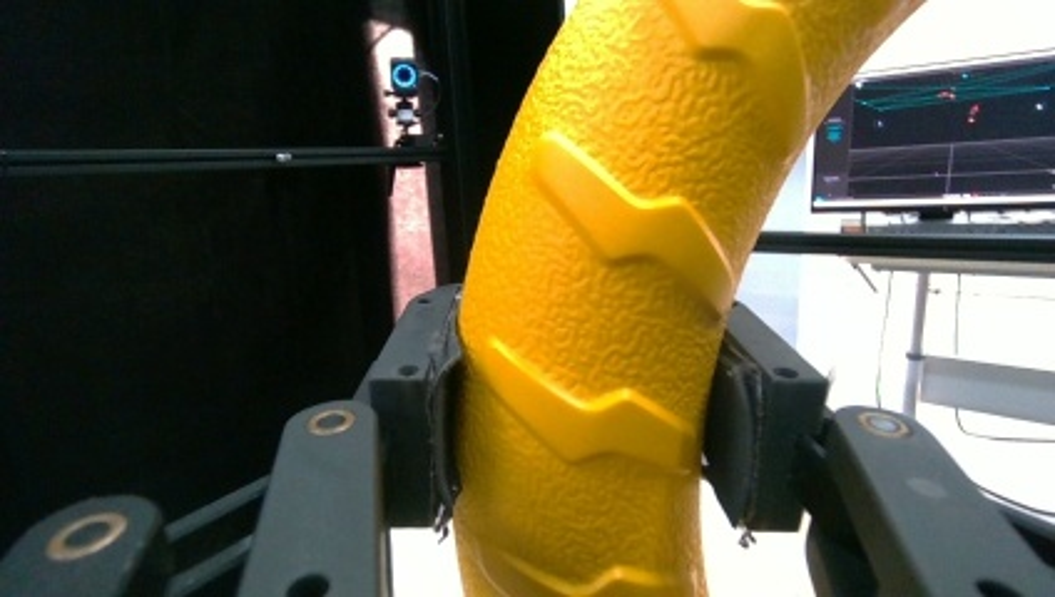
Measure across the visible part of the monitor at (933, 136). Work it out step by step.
Physical span ≈ 35.3 cm
Edges: (928, 67), (939, 214)
Span in the image = √((939 − 928)² + (214 − 67)²) = 147 px
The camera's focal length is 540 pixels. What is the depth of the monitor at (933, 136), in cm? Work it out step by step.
Distance = focal length × physical span / span in the image = 540 × 35.3 / 147 = 129.7 cm
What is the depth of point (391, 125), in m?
1.422
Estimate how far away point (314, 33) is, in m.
1.238
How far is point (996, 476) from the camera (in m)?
1.541
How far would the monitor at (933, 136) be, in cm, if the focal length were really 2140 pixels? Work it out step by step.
Distance = focal length × physical span / span in the image = 2140 × 35.3 / 147 = 513.9 cm
